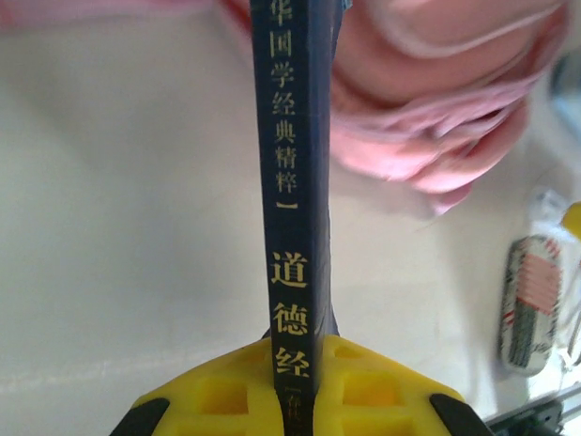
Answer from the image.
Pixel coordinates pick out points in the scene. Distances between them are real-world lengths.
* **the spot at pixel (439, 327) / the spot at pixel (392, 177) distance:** 18 centimeters
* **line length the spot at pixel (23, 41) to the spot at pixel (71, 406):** 19 centimeters
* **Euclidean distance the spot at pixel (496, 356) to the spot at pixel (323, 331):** 45 centimeters
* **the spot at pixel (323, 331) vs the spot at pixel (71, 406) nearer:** the spot at pixel (323, 331)
